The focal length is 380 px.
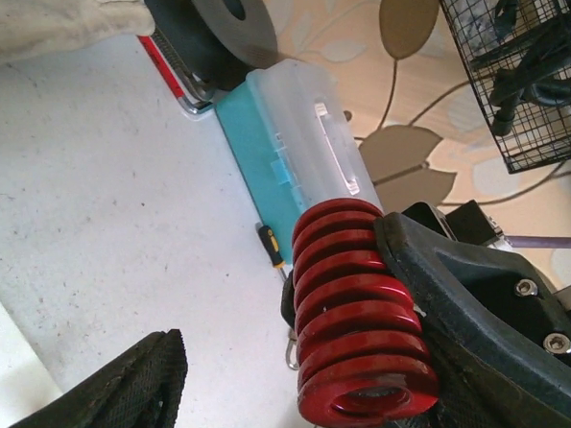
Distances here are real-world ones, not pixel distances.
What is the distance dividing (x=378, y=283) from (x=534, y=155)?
0.46m

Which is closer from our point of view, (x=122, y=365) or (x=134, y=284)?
(x=122, y=365)

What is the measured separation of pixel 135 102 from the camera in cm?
41.3

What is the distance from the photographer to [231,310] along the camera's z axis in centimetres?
43.2

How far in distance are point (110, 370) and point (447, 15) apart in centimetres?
44.4

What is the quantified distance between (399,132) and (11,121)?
469 mm

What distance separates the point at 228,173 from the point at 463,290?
446mm

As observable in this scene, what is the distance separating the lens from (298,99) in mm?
477

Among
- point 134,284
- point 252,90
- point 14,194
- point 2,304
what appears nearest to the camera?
point 2,304

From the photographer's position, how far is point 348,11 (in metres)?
0.55

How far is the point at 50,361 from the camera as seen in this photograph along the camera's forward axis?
26.9 centimetres

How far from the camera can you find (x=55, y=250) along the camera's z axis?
0.972 ft

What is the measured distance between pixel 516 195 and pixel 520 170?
0.560ft

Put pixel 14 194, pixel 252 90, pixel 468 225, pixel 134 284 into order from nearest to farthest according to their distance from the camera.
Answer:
pixel 468 225 < pixel 14 194 < pixel 134 284 < pixel 252 90

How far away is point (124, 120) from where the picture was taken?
39.2cm

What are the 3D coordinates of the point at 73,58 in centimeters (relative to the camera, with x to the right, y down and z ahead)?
(-20.2, -14.9, 36.5)

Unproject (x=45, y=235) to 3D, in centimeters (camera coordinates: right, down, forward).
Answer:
(-18.6, 1.7, 29.4)

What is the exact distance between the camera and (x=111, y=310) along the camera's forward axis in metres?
0.32

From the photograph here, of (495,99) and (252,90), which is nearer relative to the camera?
(495,99)

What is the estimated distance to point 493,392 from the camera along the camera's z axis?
59mm

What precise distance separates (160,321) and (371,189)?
0.35m

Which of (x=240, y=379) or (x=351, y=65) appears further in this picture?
(x=351, y=65)

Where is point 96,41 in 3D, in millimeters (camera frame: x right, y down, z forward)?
(-177, -162, 358)
